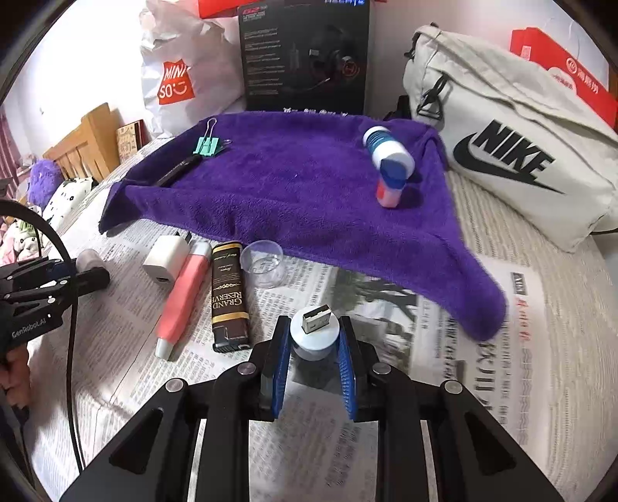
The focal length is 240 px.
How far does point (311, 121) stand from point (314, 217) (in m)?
0.213

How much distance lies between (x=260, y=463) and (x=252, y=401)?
0.054m

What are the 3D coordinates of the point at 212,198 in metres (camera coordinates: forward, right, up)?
(0.149, -0.070, 0.044)

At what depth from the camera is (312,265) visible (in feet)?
0.525

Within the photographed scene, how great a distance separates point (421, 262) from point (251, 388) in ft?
0.361

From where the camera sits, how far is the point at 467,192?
0.222 meters

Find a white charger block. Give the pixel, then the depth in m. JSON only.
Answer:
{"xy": [166, 259], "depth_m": 0.135}

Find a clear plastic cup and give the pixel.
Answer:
[265,263]

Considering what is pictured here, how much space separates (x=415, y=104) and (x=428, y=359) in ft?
0.959

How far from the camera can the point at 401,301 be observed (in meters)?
0.140

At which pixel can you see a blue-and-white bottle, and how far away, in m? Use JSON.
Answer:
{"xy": [386, 149], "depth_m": 0.199}

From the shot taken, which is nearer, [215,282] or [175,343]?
[175,343]

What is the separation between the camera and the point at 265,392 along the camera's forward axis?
67 mm

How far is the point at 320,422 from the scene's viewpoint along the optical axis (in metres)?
0.098

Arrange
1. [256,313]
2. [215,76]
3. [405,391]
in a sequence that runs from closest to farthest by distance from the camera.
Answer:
[405,391], [256,313], [215,76]

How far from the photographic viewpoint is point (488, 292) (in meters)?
0.110

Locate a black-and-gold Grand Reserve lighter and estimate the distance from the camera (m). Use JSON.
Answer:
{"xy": [228, 297], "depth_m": 0.134}

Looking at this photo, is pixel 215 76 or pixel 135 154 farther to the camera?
pixel 135 154

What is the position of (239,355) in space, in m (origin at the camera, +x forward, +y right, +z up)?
(0.121, -0.041, -0.052)

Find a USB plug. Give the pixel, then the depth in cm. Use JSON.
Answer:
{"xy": [313, 326], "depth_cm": 10.3}

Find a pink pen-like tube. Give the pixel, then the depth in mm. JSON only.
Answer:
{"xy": [185, 294], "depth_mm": 134}

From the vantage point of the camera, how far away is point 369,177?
0.221 metres

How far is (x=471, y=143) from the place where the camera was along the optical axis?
198 mm
